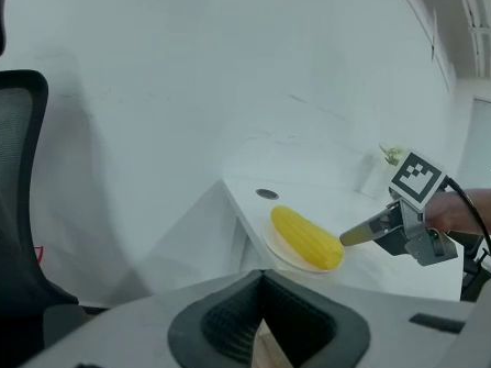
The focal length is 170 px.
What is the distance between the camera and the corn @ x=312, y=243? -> Roughly 24.1 centimeters.
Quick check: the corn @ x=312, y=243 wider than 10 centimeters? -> no
